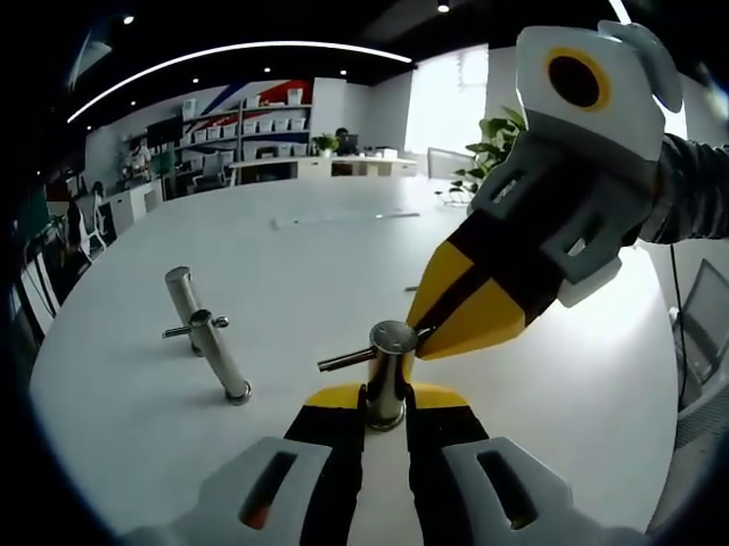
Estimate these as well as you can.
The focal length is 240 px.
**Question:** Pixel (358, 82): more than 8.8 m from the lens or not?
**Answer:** No.

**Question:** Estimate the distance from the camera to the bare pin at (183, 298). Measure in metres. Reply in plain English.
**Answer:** Around 0.117 m.

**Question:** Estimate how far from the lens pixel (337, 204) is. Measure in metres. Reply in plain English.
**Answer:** Depth: 0.531 m.

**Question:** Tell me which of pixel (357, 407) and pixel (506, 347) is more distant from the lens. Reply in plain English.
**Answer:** Pixel (506, 347) is further.

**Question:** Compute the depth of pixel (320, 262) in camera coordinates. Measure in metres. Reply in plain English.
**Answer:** I'd say 0.279 m.

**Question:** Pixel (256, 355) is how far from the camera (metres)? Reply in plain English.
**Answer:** Close to 0.151 m.

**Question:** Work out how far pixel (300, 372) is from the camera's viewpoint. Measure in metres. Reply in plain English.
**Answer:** Close to 0.145 m.

